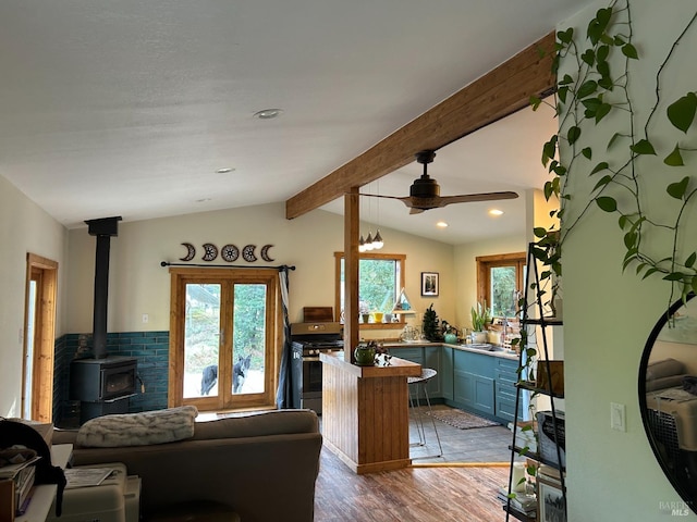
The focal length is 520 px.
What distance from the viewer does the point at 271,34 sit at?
1949 mm

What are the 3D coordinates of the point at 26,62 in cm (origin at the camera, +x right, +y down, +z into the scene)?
(-113, -70, 183)

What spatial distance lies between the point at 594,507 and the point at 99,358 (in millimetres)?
5449

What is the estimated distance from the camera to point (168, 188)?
190 inches

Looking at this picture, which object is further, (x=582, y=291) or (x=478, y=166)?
(x=478, y=166)

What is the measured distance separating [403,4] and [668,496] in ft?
6.41

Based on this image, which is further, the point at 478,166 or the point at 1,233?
the point at 478,166

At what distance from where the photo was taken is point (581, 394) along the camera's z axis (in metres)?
2.16

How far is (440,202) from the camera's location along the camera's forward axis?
3.80 m

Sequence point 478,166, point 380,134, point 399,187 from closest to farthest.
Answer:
point 380,134 < point 478,166 < point 399,187

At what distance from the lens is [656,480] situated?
72.0 inches

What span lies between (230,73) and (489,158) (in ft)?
9.15

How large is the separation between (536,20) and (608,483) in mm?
1900

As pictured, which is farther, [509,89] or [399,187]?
[399,187]

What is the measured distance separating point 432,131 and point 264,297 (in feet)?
14.5

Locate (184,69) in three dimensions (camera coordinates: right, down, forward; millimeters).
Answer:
(-669, -784, 2131)

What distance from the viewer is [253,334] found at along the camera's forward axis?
23.4 feet

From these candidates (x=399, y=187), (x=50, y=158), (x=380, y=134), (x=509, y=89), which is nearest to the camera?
(x=509, y=89)

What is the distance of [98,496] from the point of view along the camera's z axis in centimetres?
220

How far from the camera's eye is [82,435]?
8.93 ft

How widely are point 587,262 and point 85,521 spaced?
233cm

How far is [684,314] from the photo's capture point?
5.64 feet

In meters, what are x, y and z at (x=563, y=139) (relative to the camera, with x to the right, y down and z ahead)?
(0.94, -0.53, 2.27)
